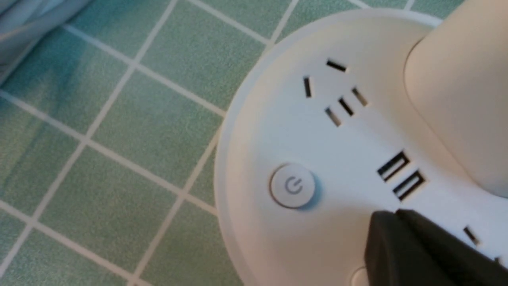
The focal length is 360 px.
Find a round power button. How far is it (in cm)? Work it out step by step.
Pixel: (293, 186)
Opposite edges: (273, 173), (311, 198)
Size in the image = √((311 − 273)² + (198 − 173)²) = 45 px
Physical size ≈ 1.5 cm
Depth = focal length × physical size ÷ size in the image = 360 × 1.5 ÷ 45 = 12.0 cm
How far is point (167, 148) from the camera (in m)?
0.15
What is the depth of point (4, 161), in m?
0.14
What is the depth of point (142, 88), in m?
0.15
